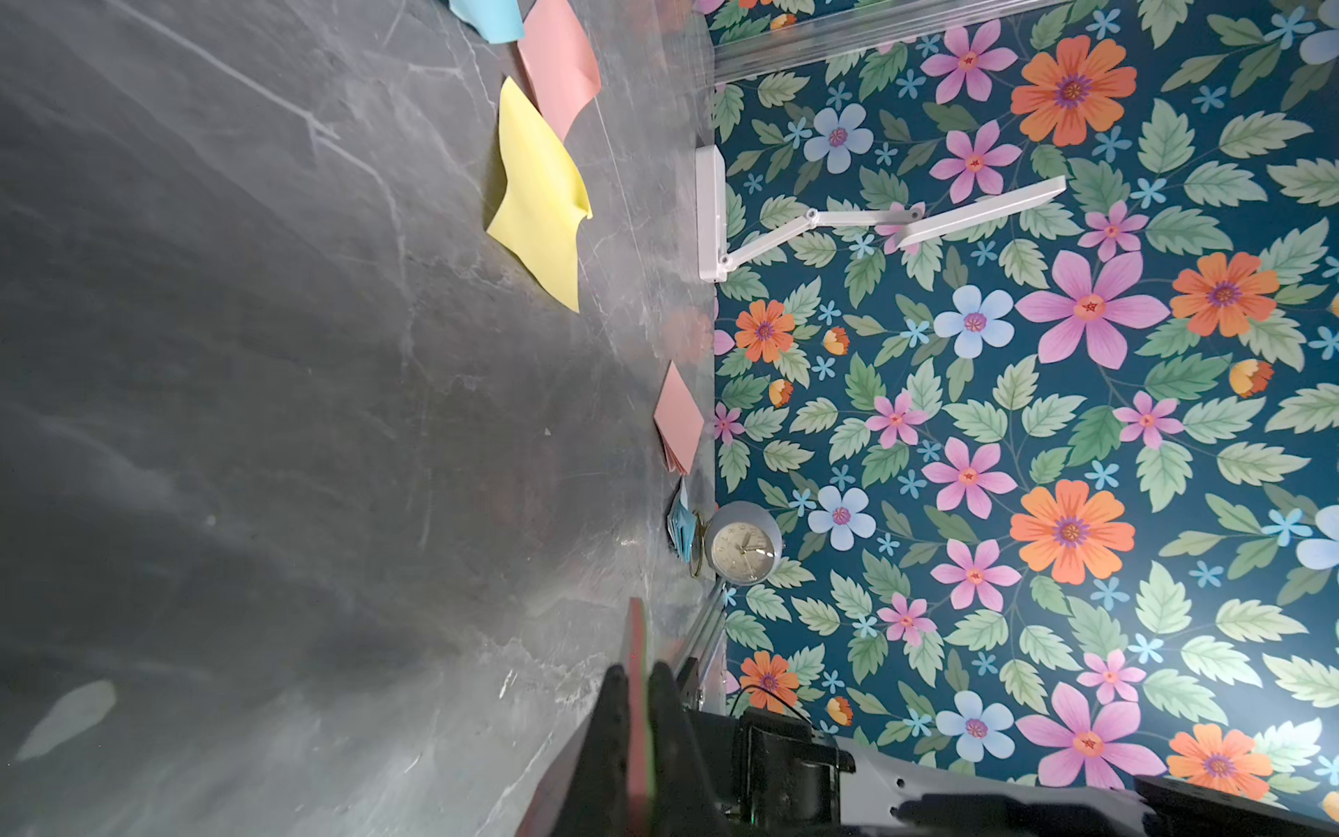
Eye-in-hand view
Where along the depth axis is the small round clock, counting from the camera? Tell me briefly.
Around 20.8 in.
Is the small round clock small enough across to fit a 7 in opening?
yes
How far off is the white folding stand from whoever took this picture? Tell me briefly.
22.4 in from the camera.
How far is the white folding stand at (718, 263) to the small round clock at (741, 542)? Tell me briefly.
Somewhere around 12.3 in.
